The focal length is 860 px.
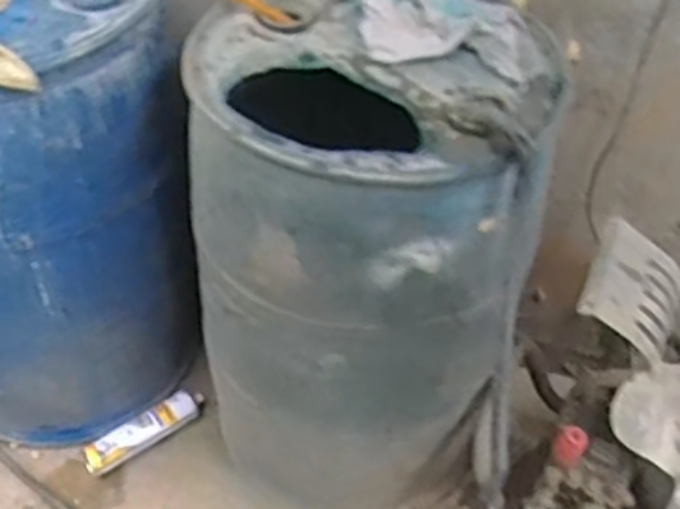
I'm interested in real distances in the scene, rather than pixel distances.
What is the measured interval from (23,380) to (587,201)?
1.136 m

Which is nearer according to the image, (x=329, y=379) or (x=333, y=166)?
(x=333, y=166)

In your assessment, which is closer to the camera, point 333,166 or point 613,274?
point 333,166

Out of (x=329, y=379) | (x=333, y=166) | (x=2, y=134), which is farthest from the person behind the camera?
(x=329, y=379)

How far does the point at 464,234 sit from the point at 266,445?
60.0 centimetres

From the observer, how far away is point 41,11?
1.235m

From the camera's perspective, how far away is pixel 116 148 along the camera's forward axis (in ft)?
4.364

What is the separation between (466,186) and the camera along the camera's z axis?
3.599 ft

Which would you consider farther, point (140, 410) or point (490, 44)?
point (140, 410)

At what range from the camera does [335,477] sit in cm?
153.7

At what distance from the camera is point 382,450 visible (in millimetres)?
1520

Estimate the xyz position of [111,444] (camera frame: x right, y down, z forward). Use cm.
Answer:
(-44.5, 37.1, 166.8)

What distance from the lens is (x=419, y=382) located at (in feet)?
4.654

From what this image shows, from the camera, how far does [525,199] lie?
1.142 m

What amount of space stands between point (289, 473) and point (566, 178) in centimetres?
77.8

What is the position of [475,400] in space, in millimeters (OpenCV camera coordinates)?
(235, 254, 1500)

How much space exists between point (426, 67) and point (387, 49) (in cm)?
6.8

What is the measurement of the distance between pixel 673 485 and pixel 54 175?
3.497 feet

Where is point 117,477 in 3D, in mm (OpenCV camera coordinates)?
(-433, 436, 1668)

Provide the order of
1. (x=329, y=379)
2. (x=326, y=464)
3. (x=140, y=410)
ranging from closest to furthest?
(x=329, y=379)
(x=326, y=464)
(x=140, y=410)

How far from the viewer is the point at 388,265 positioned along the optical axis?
1.165 meters

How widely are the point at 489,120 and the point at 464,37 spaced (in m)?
0.176

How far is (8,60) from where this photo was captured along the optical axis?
45.02 inches
